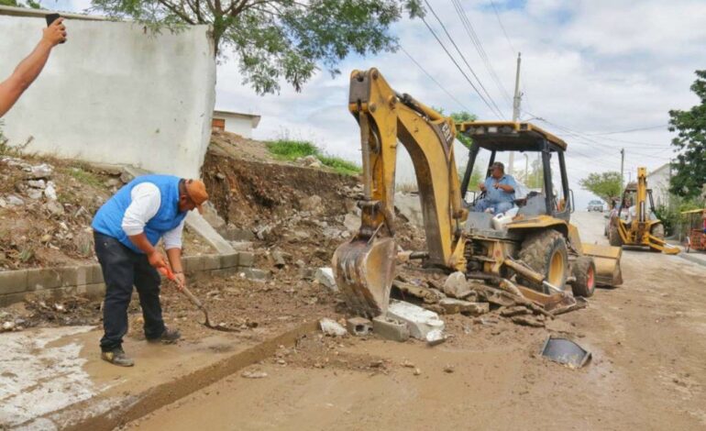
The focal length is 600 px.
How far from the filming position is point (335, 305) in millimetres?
6344

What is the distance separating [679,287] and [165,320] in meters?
9.77

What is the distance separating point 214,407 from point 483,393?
74.2 inches

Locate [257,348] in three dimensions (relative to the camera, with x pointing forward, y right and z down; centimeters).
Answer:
(471, -75, 104)

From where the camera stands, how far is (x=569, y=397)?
4.27 metres

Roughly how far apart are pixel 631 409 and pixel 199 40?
23.6 ft

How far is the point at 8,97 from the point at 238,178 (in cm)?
826

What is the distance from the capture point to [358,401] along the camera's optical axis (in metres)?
4.04

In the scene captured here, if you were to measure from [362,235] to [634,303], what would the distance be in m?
5.07

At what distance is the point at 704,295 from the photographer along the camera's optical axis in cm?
1023

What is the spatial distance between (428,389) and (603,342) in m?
2.57

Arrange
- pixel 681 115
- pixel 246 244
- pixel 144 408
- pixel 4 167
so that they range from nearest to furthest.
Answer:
1. pixel 144 408
2. pixel 4 167
3. pixel 246 244
4. pixel 681 115

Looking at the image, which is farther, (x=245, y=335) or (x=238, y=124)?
(x=238, y=124)

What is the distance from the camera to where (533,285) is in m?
7.48

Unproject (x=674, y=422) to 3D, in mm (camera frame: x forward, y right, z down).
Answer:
(3916, 2094, 1347)

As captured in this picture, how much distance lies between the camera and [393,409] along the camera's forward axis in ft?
12.8

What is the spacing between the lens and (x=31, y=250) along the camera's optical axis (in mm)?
5820

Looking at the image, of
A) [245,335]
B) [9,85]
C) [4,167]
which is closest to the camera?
[9,85]

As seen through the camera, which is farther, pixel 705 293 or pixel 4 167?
pixel 705 293

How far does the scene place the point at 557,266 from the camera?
8141 mm

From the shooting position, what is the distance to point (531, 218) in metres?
7.76

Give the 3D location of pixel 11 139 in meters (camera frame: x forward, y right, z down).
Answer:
(8.48, -4.82, -1.07)

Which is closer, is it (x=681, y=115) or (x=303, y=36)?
(x=303, y=36)
